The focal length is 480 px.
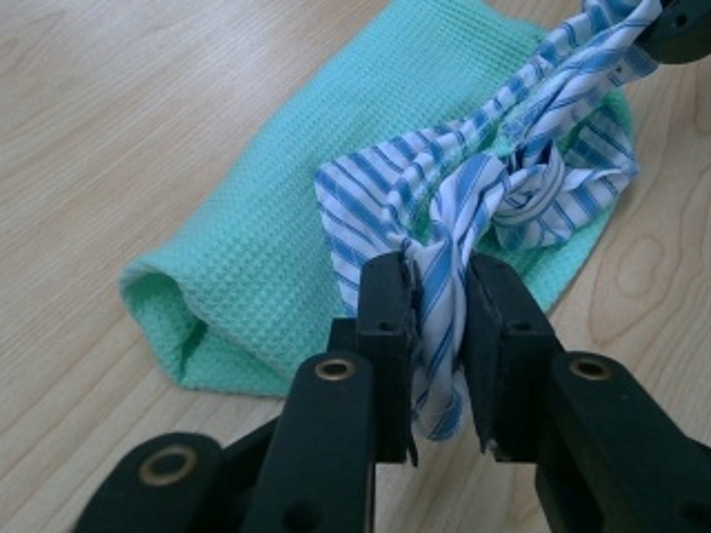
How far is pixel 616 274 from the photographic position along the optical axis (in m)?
0.150

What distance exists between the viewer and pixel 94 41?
227 mm

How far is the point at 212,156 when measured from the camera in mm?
189

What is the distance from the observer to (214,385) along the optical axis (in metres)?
0.143

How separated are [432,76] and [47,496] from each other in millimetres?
181

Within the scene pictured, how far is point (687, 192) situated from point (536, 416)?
0.439ft

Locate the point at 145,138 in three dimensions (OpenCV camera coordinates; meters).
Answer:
(-0.083, -0.051, 0.196)

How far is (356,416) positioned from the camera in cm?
6.1

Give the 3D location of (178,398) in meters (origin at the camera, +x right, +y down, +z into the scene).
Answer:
(-0.052, 0.039, 0.146)

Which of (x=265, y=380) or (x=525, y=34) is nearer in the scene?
(x=265, y=380)

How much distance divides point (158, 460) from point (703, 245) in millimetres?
169

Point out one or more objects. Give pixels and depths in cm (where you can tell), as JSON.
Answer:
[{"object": "blue-and-white striped cloth", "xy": [489, 185]}, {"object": "mint-green waffle-weave towel", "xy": [285, 165], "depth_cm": 15.5}]

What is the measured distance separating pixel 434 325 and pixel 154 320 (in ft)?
0.300

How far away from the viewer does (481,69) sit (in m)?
0.182

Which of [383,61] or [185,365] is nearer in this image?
[185,365]

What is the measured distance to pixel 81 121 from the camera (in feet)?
0.671

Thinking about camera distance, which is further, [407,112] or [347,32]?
[347,32]

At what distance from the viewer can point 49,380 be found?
153mm
